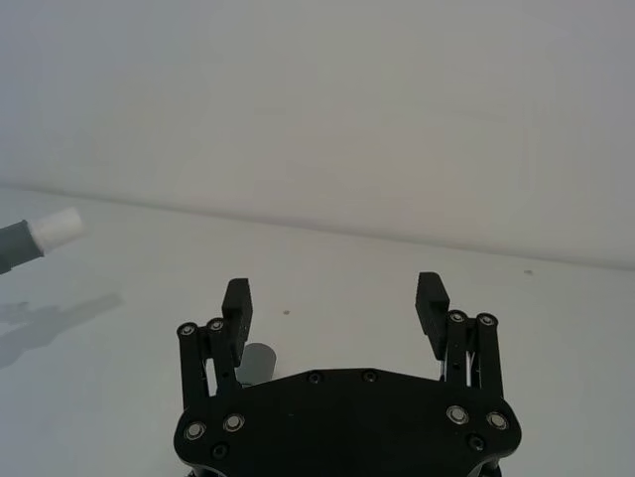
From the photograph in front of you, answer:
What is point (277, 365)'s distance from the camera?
0.932 ft

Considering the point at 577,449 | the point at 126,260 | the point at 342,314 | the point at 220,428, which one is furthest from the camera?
the point at 126,260

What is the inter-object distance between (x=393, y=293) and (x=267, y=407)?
259mm

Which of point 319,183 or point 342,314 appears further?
point 319,183

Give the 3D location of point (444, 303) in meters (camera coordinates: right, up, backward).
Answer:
(0.051, -0.027, -0.159)

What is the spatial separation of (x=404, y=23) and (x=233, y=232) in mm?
285

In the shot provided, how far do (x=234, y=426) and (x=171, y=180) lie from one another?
1.529ft

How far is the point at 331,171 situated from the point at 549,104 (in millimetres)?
215

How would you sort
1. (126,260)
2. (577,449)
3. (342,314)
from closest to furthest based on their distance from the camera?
(577,449) < (342,314) < (126,260)

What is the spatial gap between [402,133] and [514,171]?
4.49 inches

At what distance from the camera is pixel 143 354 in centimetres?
29.5

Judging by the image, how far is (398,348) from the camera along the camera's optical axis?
301mm

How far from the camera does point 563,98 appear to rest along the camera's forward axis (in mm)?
333

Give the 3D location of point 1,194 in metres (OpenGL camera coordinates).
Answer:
(-0.485, 0.067, -0.589)

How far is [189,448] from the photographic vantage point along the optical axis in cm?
9.8

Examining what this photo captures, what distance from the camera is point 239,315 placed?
6.21 inches

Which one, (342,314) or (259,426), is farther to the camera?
(342,314)

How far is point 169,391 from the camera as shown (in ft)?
0.885

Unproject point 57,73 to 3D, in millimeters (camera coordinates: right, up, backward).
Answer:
(-330, 208, -486)

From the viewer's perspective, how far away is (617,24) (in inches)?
11.75

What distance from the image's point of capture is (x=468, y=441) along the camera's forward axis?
0.096 metres

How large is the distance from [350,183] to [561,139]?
20.4 centimetres
